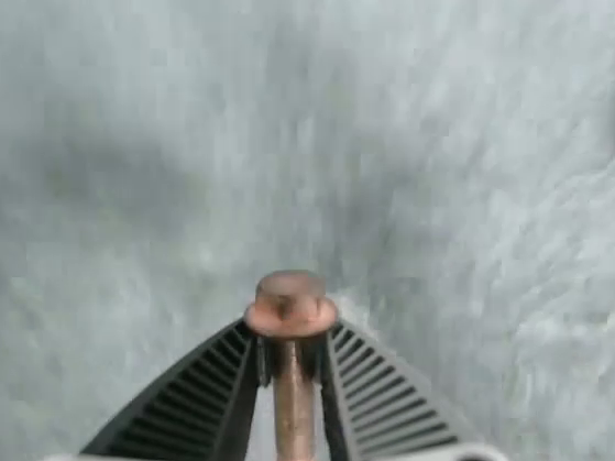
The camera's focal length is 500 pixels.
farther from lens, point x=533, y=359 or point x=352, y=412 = Point x=533, y=359.
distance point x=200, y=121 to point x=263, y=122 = 0.030 metres.
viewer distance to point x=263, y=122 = 0.235 metres.
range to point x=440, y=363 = 0.222 metres.
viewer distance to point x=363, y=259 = 0.228 metres.
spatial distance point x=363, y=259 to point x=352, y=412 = 0.140 metres.
